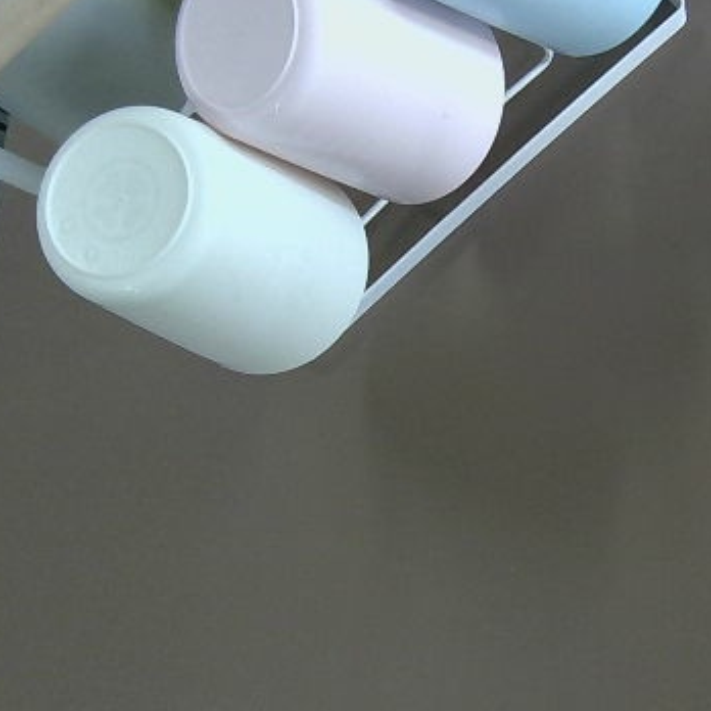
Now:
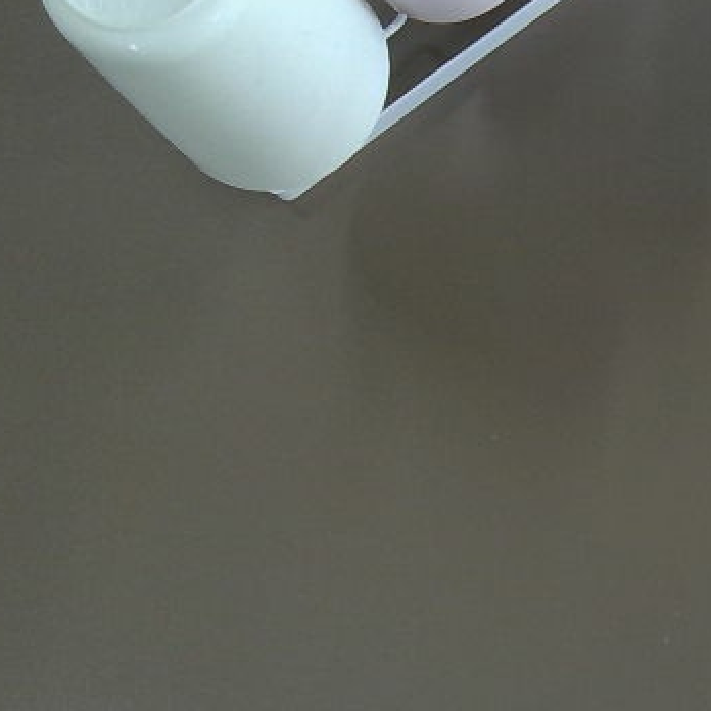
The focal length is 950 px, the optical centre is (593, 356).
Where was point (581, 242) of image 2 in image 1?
[577, 375]
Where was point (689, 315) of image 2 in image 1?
[686, 437]
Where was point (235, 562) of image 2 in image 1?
[282, 706]
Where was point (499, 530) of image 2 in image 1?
[522, 659]
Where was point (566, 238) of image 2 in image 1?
[564, 372]
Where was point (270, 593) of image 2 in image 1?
out of view
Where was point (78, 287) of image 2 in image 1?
[129, 457]
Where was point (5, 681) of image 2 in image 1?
out of view
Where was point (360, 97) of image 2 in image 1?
[338, 288]
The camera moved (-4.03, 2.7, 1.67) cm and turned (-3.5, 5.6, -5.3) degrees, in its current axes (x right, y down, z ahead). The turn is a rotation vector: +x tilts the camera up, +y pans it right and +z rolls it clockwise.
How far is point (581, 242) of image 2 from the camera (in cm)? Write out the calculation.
Match in image 1: (577, 375)
Lens distortion: small
With the camera's turn undone = (577, 375) rotated by (3.5, -5.6, 5.3) degrees = (485, 311)
Shift in x = 485 − 581 = -96 px
Pixels from centre = 485 − 593 = -108 px
Depth = (focal length × move right − pixels from centre × move ahead) ÷ shift = (950 × (-4.03) − (-108) × 1.67) ÷ (-96) = (-3828.5 − (-180.36)) ÷ (-96) = -3648.14 ÷ (-96) = 38.0 cm
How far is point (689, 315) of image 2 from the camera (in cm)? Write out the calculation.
Match in image 1: (686, 437)
Lens distortion: small
With the camera's turn undone = (686, 437) rotated by (3.5, -5.6, 5.3) degrees = (588, 382)
Shift in x = 588 − 689 = -101 px
Pixels from centre = 588 − 593 = -5 px
Depth = (focal length × move right − pixels from centre × move ahead) ÷ shift = (950 × (-4.03) − (-5) × 1.67) ÷ (-101) = (-3828.5 − (-8.35)) ÷ (-101) = -3820.15 ÷ (-101) = 37.8 cm
